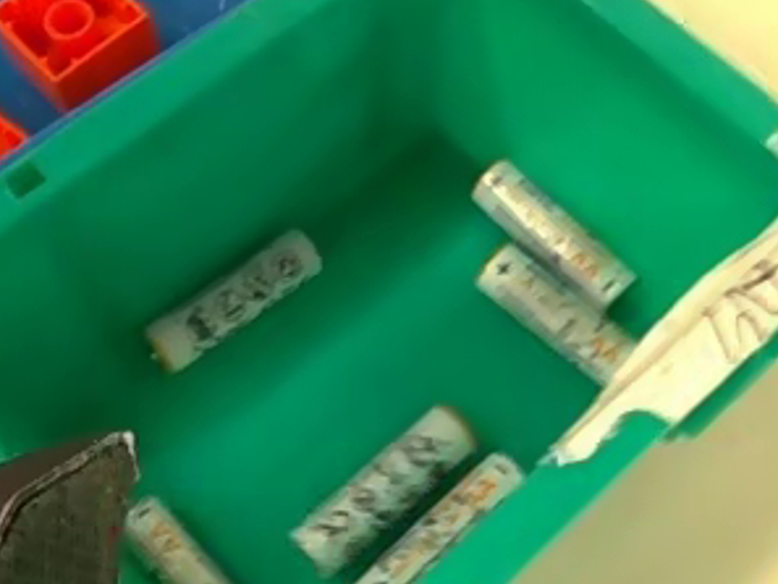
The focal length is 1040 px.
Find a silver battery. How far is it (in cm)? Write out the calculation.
Pixel: (509, 197)
Edges: (483, 175), (619, 294)
Apparent size = √((619 - 483)² + (294 - 175)²) = 181 px
True size ≈ 4.7 cm
Distance = focal length · true size / apparent size = 1040 · 4.7 / 181 = 27.0 cm
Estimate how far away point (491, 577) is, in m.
0.18
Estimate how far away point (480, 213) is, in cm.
28.2
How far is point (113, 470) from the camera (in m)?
0.10
